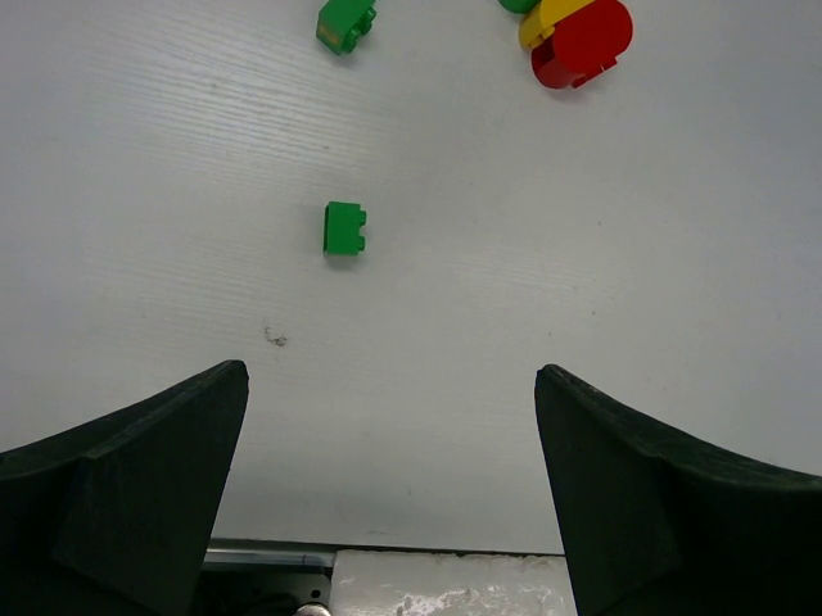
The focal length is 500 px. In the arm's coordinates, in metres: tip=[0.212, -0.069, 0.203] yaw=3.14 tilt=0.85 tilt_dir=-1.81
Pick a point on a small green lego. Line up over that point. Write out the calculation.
Small green lego: pixel (347, 19)
Where the gripper would land: (324, 322)
Offset right in the picture ~ 0.012 m
Offset up in the picture ~ 0.180 m
Picture right, in the arm's axes = (cos(yaw), sin(yaw)) = (cos(3.14), sin(3.14)) = (-1.000, 0.002)
Picture up, in the arm's axes = (-sin(yaw), cos(yaw)) = (-0.002, -1.000)
Move = offset right * picture right + offset up * picture up = 0.012 * (-1.000, 0.002) + 0.180 * (-0.002, -1.000) = (-0.012, -0.180) m
New position = tip + move = (0.212, -0.069) + (-0.012, -0.180) = (0.200, -0.249) m
Length of the move = sqrt((-0.012)**2 + (-0.180)**2) = 0.180 m
Lined up already (within 0.02 m)? 0.180 >= 0.02, so no
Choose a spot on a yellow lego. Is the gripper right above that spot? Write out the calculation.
Yellow lego: pixel (537, 26)
Where the gripper would land: (324, 322)
Offset right in the picture ~ 0.136 m
Offset up in the picture ~ 0.193 m
Picture right, in the arm's axes = (cos(yaw), sin(yaw)) = (cos(3.14), sin(3.14)) = (-1.000, 0.002)
Picture up, in the arm's axes = (-sin(yaw), cos(yaw)) = (-0.002, -1.000)
Move = offset right * picture right + offset up * picture up = 0.136 * (-1.000, 0.002) + 0.193 * (-0.002, -1.000) = (-0.136, -0.193) m
New position = tip + move = (0.212, -0.069) + (-0.136, -0.193) = (0.076, -0.262) m
Length of the move = sqrt((-0.136)**2 + (-0.193)**2) = 0.236 m
Lined up (within 0.02 m)? 0.236 >= 0.02, so no
